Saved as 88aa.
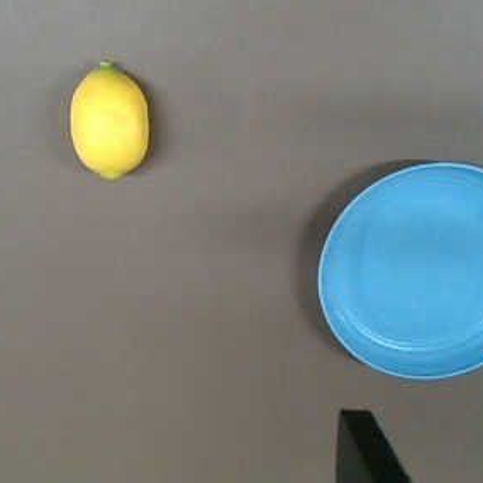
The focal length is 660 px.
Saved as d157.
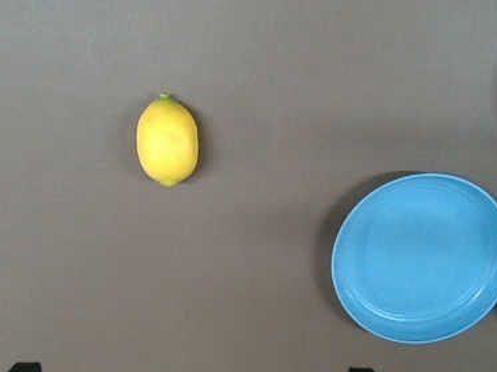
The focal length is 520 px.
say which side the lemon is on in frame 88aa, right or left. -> left
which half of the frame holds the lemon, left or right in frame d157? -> left
